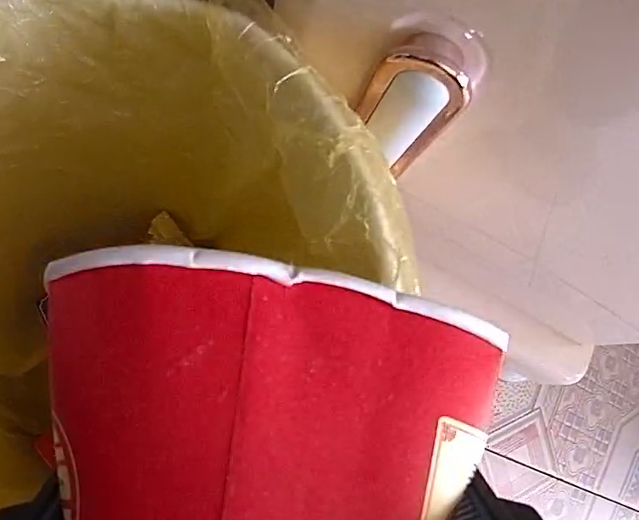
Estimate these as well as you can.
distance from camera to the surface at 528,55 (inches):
4.8
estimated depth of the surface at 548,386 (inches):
18.5
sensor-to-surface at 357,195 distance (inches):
5.7
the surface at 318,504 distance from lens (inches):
2.9
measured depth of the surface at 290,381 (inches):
2.9
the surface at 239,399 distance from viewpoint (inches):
2.8
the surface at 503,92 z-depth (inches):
5.6
